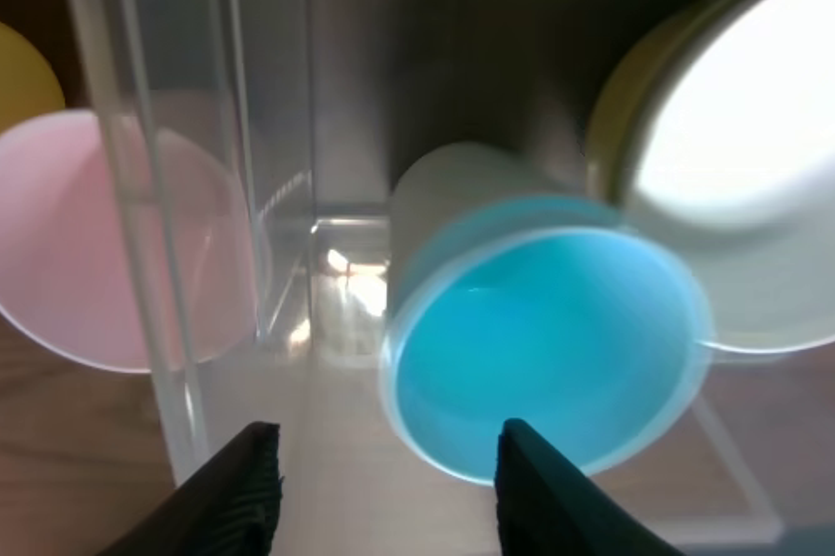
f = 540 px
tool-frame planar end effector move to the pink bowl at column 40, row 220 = Left 10cm, then up 1cm.
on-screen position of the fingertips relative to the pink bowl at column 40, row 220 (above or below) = Below.
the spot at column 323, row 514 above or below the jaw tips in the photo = Below.
